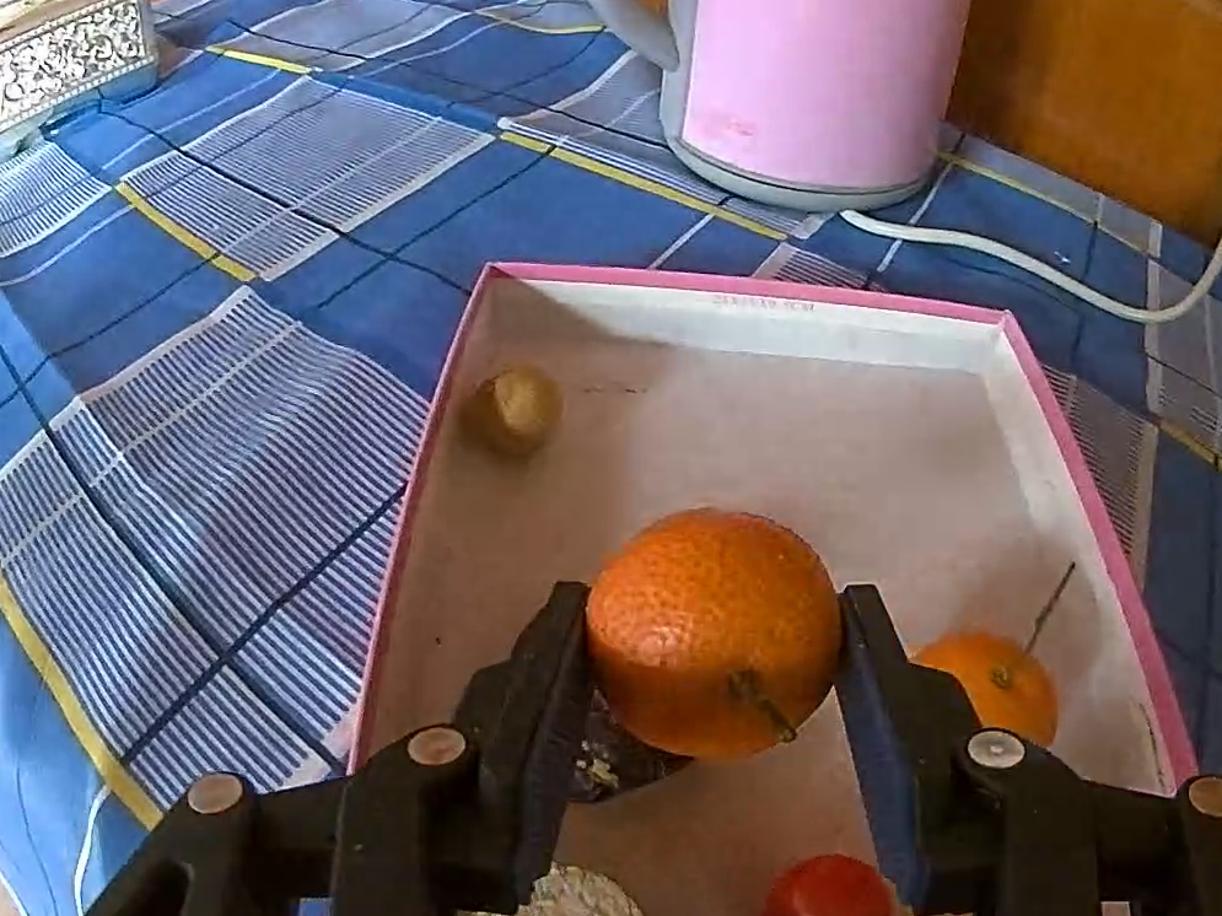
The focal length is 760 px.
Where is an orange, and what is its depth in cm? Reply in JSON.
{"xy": [714, 620], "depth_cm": 9.8}
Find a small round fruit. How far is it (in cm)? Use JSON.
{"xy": [829, 909], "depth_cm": 12.2}
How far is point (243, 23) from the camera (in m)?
0.506
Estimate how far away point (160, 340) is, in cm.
24.0
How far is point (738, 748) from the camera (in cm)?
10.0
